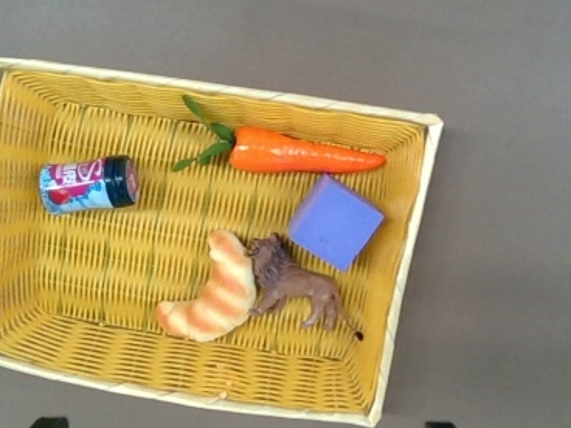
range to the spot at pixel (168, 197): 58.8 cm.
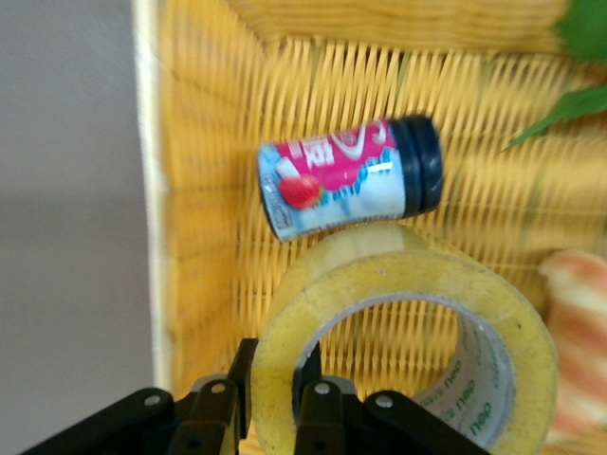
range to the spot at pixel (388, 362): 23.1 cm.
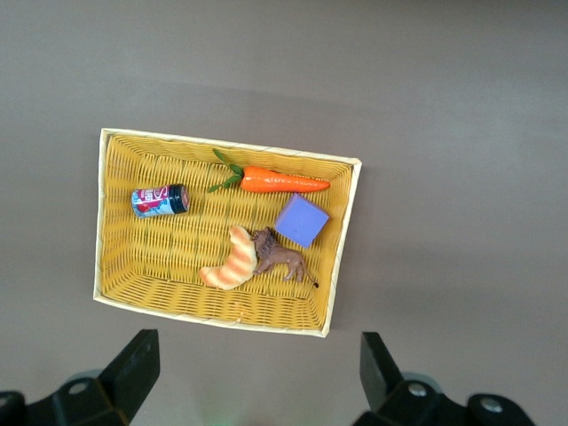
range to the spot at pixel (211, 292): 60.2 cm.
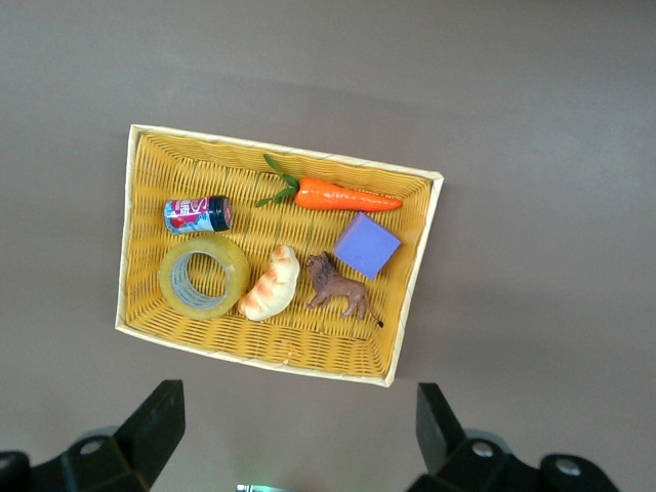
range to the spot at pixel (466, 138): 53.5 cm.
